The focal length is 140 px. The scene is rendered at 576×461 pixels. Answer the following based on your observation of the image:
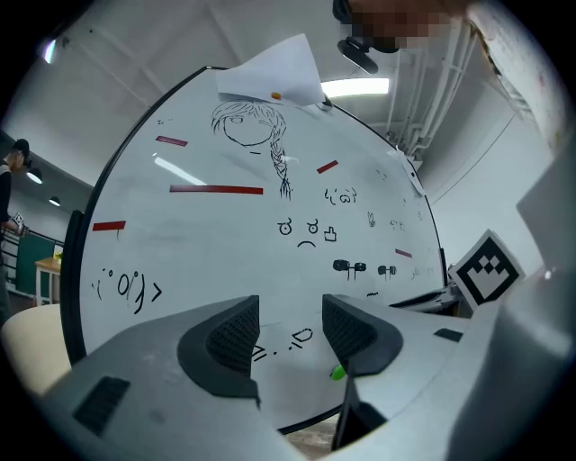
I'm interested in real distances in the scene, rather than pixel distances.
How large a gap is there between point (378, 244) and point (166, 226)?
36.5cm

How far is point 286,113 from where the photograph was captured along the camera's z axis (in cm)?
27.7

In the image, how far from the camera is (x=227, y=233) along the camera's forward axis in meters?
0.16

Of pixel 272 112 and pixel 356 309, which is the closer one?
pixel 356 309

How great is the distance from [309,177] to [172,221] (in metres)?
0.22

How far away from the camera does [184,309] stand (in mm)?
114

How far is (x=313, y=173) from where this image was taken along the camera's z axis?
244 millimetres

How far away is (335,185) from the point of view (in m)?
0.26

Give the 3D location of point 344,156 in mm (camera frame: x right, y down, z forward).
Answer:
(139, -189, 310)

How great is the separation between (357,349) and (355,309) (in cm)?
2.3

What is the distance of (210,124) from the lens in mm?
189

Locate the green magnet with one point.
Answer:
(337,372)

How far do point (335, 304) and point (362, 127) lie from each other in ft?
2.23

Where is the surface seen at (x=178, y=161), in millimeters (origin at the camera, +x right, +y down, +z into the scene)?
(-162, -99, 152)

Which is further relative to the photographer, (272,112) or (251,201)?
(272,112)

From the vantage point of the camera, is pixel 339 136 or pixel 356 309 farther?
pixel 339 136

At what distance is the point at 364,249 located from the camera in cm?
24.1

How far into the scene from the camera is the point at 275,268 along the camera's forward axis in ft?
0.55
